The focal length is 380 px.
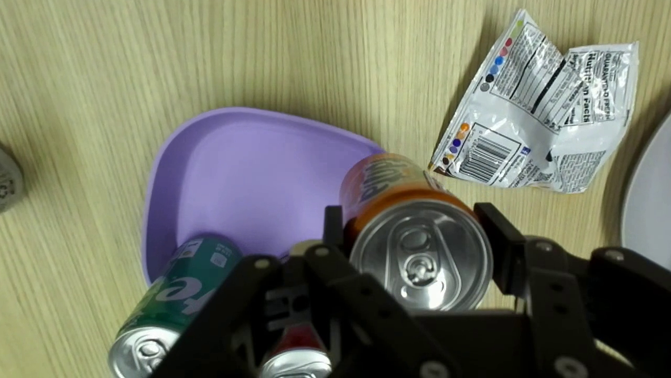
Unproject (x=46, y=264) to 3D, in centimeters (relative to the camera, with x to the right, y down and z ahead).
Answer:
(-23.5, 6.1, 31.0)

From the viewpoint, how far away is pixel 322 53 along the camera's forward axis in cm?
26.3

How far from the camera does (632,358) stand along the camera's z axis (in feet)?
0.352

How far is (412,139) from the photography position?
289mm

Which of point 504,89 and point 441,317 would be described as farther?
point 504,89

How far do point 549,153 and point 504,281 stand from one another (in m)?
0.158

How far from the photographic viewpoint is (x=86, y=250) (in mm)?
307

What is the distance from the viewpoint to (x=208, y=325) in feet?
0.301

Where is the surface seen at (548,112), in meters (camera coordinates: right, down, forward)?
(0.136, -0.050, 0.250)

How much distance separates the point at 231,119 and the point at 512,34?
197 mm

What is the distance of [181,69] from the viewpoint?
10.34 inches

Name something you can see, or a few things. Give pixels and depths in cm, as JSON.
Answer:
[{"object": "red can", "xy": [298, 361], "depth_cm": 21.6}]

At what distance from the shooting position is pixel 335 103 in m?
0.276

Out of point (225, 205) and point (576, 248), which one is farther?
point (576, 248)

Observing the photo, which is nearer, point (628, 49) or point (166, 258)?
point (628, 49)

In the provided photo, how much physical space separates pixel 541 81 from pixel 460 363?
222 mm

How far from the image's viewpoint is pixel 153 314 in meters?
0.202

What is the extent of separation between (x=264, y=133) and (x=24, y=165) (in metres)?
0.176
